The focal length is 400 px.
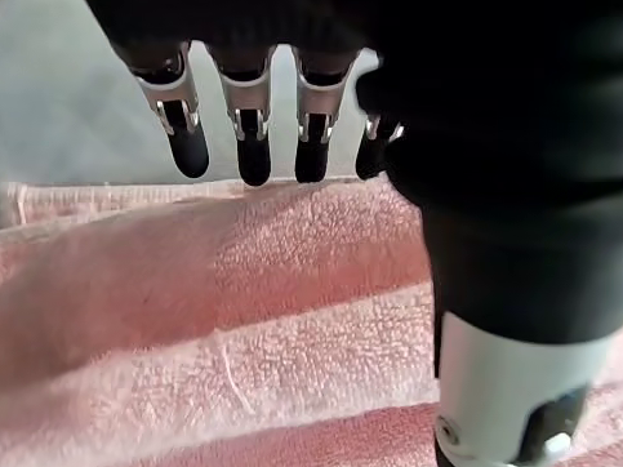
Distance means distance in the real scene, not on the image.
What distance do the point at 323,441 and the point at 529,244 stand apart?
0.433 feet

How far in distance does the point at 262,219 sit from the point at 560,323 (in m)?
0.112

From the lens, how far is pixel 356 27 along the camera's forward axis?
6.1cm

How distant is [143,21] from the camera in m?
0.077

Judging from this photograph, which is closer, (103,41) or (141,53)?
(141,53)

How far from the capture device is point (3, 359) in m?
0.168

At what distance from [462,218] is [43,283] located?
0.183m

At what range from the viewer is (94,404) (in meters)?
0.143

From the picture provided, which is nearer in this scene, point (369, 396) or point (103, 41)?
point (369, 396)

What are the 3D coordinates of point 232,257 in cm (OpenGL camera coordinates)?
(-2.9, -0.9, -15.1)

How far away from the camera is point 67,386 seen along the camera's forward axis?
5.83 inches

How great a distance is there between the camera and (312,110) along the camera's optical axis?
14.1 cm

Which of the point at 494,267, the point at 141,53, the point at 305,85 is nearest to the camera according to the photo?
the point at 494,267

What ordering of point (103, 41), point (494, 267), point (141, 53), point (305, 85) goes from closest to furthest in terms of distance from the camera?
point (494, 267), point (141, 53), point (305, 85), point (103, 41)

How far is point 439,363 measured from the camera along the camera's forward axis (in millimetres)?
86

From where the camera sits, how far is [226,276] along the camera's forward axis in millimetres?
151

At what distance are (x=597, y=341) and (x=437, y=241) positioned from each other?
0.027 meters

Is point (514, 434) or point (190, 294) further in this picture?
point (190, 294)

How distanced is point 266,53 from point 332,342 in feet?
0.316

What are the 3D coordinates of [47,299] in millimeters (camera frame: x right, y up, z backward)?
(-114, -29, -171)

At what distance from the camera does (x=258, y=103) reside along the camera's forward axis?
14.4 centimetres

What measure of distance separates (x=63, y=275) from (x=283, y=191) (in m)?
0.102

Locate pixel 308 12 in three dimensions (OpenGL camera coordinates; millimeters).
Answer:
(0, 34, -66)
